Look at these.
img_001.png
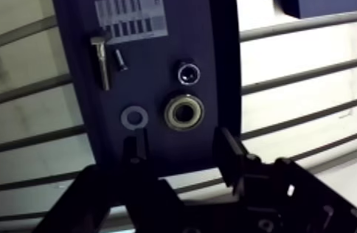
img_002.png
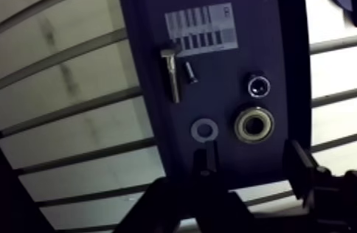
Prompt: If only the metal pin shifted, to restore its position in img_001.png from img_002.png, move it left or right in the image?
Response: left

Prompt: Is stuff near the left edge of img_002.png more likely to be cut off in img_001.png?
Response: yes

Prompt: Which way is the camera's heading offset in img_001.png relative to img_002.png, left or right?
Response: right

